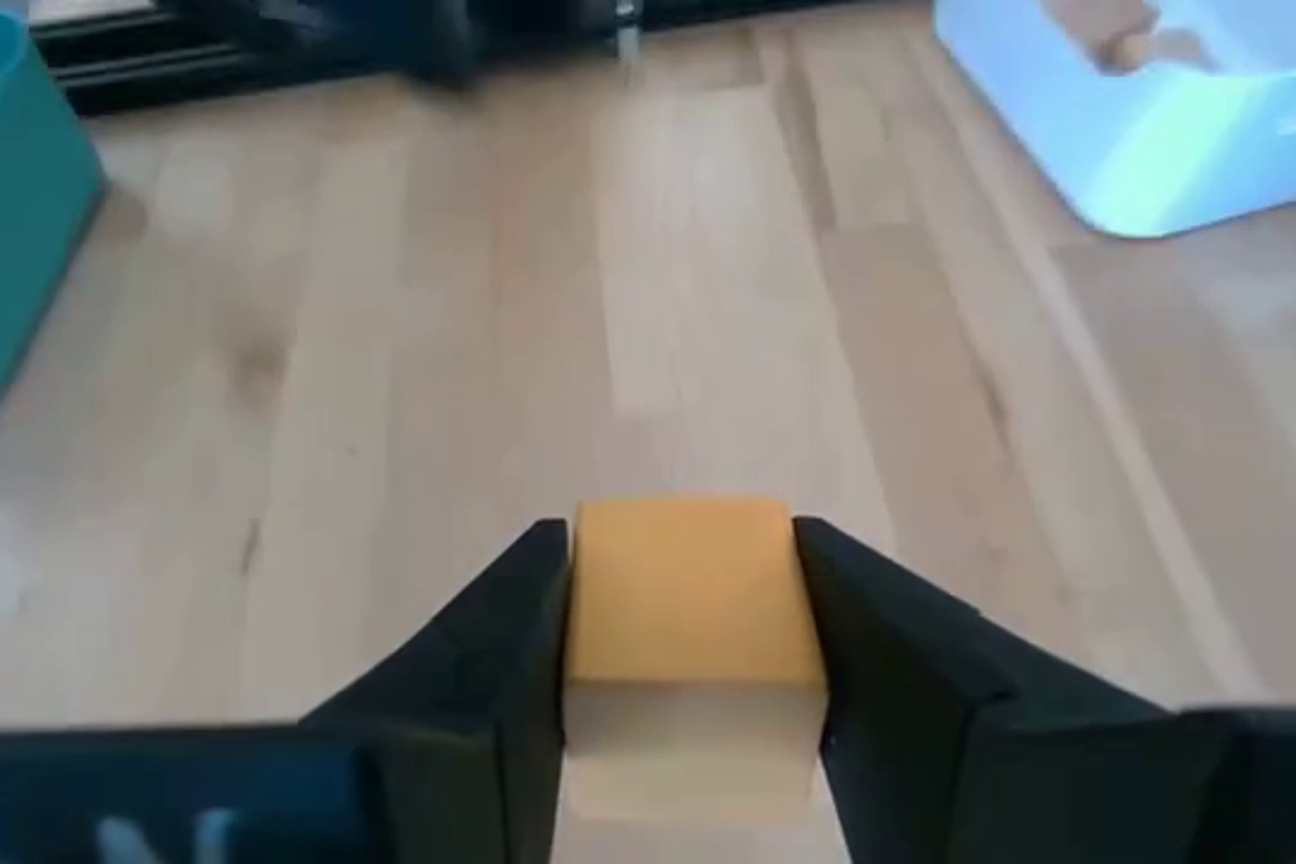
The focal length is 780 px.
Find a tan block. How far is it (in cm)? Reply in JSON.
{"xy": [692, 687], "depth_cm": 8.7}
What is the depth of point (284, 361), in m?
0.34
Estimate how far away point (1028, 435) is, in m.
0.28
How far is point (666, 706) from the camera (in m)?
0.09
